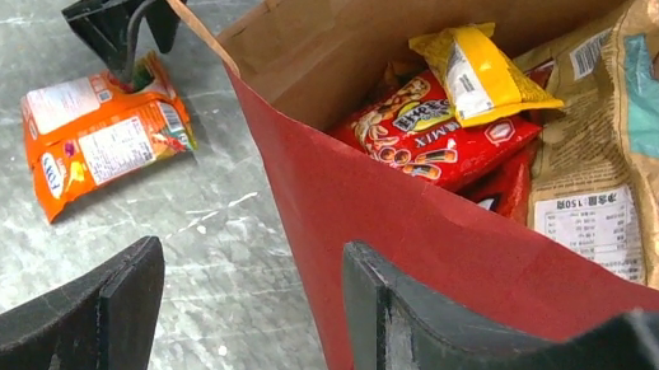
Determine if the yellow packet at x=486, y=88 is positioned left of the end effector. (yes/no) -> No
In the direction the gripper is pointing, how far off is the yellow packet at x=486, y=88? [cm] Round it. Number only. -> 18
